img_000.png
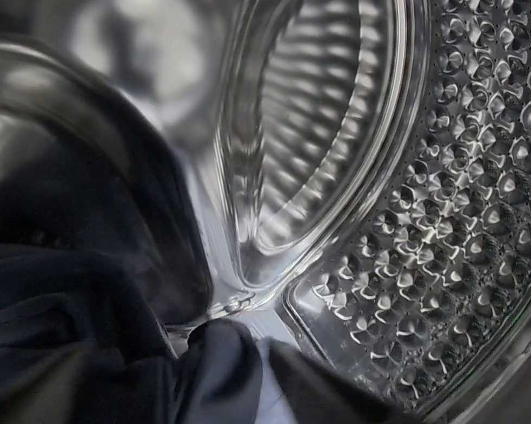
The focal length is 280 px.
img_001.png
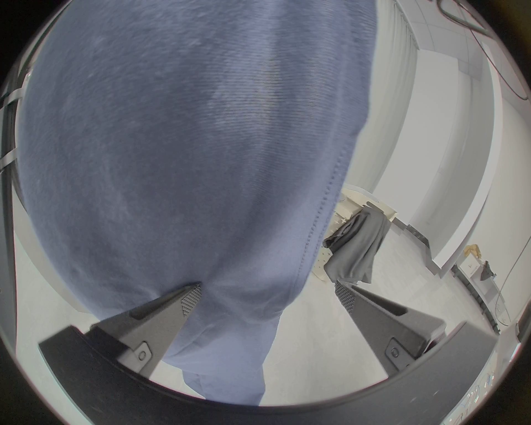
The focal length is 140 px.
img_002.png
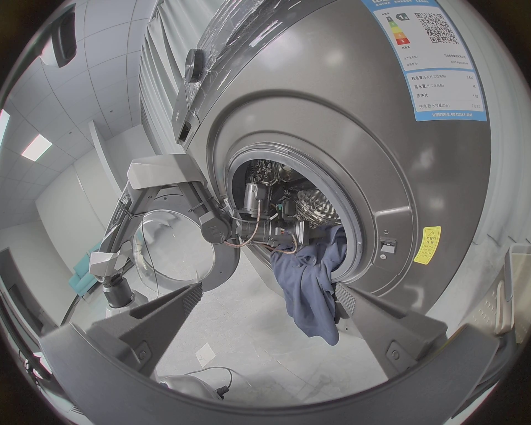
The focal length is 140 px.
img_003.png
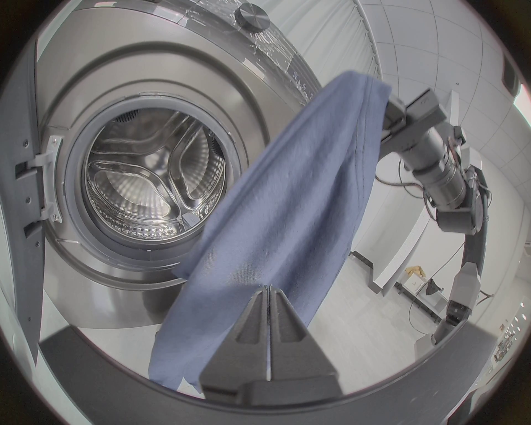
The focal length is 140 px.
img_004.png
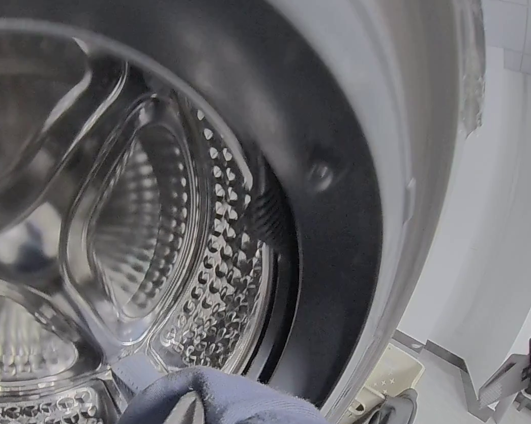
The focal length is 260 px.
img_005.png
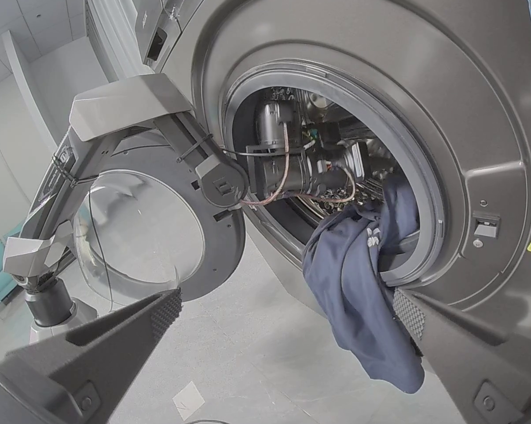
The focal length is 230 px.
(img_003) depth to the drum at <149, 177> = 0.401 m
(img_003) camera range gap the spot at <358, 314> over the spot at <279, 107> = 0.616 m
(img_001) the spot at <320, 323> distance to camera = 0.383 m
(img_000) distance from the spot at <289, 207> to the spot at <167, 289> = 0.141 m
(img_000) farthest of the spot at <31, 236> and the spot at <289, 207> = The spot at <289, 207>
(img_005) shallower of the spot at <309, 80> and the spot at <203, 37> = The spot at <309, 80>
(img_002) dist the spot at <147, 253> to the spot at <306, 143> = 0.591 m
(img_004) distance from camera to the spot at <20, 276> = 0.217 m
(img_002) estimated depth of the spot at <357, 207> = 0.152 m
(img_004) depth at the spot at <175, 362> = 0.355 m
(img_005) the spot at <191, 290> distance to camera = 0.561 m
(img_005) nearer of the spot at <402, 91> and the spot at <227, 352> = The spot at <402, 91>
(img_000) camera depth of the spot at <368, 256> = 0.271 m
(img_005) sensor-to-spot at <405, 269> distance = 0.237 m
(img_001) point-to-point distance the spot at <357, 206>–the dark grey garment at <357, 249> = 0.129 m
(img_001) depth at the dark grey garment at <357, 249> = 0.370 m
